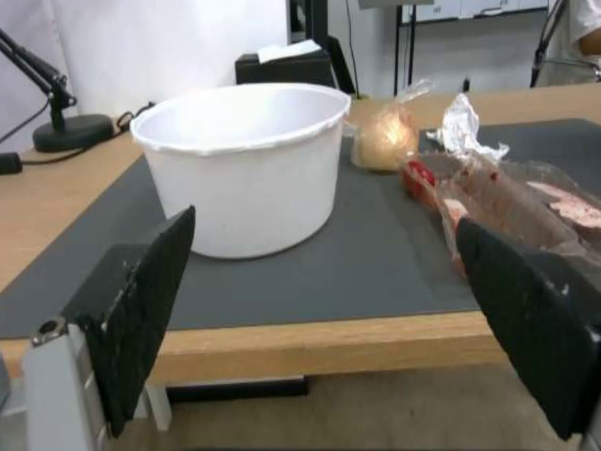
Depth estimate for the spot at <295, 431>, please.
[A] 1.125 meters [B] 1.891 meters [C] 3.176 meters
[A] 1.125 meters
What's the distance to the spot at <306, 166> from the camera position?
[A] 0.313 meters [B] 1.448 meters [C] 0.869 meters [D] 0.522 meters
[A] 0.313 meters
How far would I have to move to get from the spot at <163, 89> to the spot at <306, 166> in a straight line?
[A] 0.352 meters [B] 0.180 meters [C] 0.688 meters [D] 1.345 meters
[C] 0.688 meters
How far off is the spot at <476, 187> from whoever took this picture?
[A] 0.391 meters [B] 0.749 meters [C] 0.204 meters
[A] 0.391 meters
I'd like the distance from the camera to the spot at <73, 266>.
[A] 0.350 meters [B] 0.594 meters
[A] 0.350 meters
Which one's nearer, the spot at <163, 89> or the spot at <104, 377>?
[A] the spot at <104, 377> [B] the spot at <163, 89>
[A] the spot at <104, 377>
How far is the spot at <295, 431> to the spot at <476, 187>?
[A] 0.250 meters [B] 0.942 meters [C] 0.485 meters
[B] 0.942 meters
